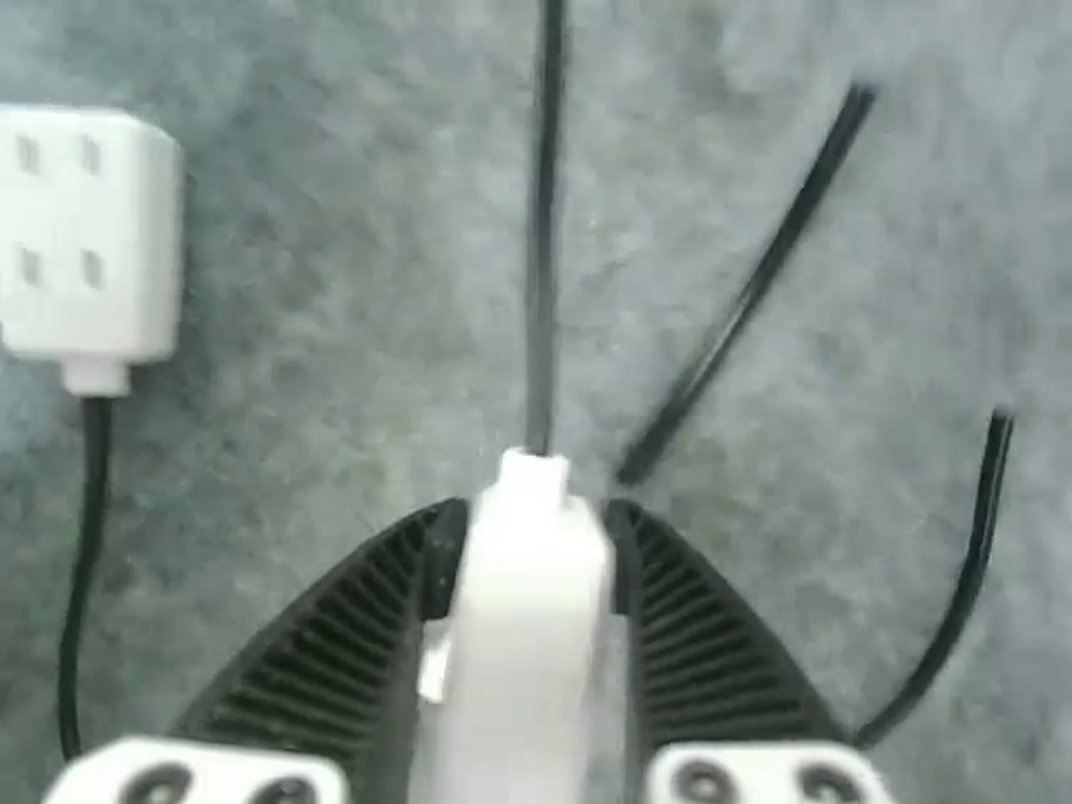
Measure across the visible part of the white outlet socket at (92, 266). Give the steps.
True size ≈ 4.9 cm
Opposite edges: (92, 108), (92, 357)
Size in the image = 357 - 108 = 249 px
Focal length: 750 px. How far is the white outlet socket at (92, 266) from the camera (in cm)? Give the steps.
Depth = focal length * true size / size in the image = 750 * 4.9 / 249 = 14.8 cm
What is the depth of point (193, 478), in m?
0.17
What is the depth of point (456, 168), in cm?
17.1
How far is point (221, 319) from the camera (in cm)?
17.0
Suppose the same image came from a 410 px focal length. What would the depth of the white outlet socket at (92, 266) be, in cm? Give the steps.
Depth = focal length * true size / size in the image = 410 * 4.9 / 249 = 8.1 cm
